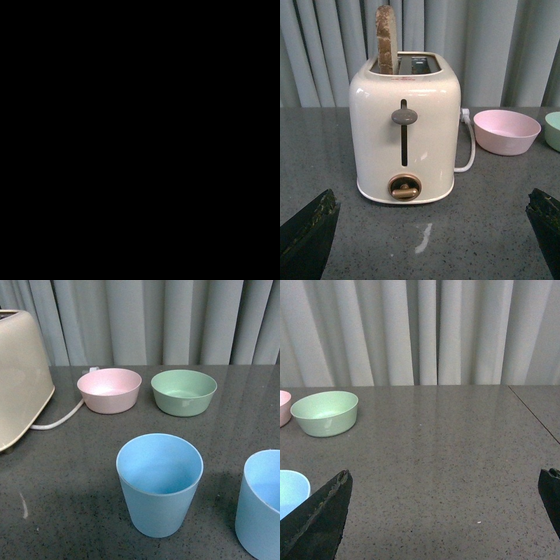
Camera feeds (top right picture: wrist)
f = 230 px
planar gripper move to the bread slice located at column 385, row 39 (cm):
left by 3.5, up by 3.7
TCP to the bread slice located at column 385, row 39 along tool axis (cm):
23.0
